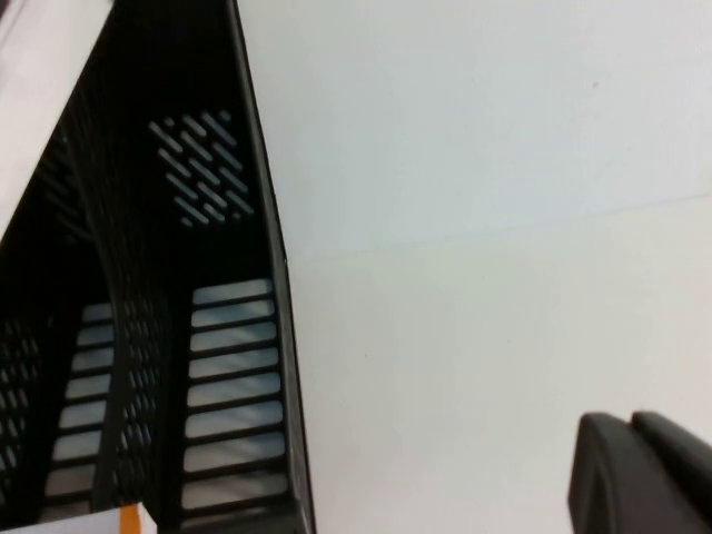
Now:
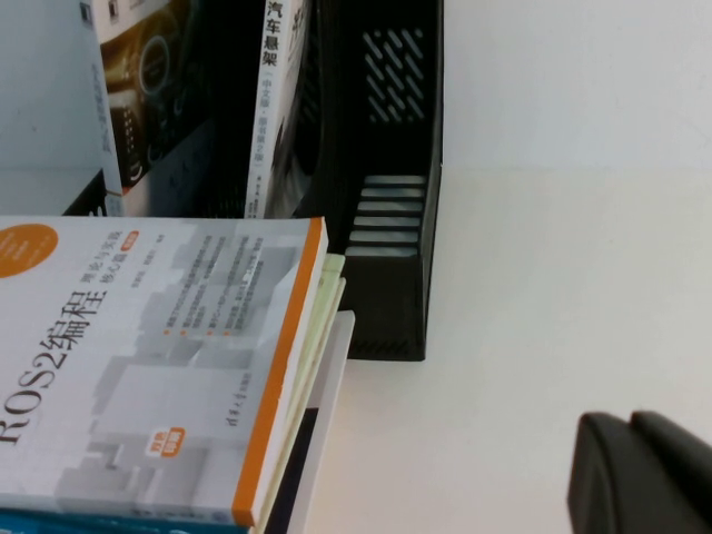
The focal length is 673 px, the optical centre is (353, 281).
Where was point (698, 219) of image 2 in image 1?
[595, 289]
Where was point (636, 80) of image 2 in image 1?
[498, 134]
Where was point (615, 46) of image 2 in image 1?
[470, 99]
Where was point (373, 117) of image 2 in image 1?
[186, 220]
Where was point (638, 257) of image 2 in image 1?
[546, 358]
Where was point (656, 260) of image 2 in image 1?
[568, 359]
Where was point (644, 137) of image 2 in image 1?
[514, 193]
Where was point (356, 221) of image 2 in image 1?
[192, 370]
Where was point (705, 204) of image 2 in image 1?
[597, 265]
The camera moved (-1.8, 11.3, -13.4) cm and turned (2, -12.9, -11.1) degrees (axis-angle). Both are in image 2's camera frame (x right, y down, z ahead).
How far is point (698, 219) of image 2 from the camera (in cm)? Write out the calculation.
Same point in image 1: (595, 289)
Lens distortion: small
Without the rotation = (595, 289) rotated by (-2, 12.9, 11.1) degrees = (775, 383)
Disparity in y = 383 - 219 = 164 px
Pixels from centre = 383 - 281 = 102 px
Depth = (focal length * move down - pixels from centre * move ahead) / disparity = (673 * 11.3 - 102 * (-13.4)) / 164 = (7604.9 - (-1366.8)) / 164 = 8971.7 / 164 = 54.7 cm
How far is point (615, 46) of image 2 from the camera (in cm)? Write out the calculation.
Same point in image 1: (470, 99)
Lens distortion: small
Without the rotation = (470, 99) rotated by (-2, 12.9, 11.1) degrees = (667, 154)
Disparity in y = 154 - 46 = 108 px
Pixels from centre = 154 - 281 = -127 px
Depth = (focal length * move down - pixels from centre * move ahead) / disparity = (673 * 11.3 - (-127) * (-13.4)) / 108 = (7604.9 - 1701.8) / 108 = 5903.1 / 108 = 54.7 cm
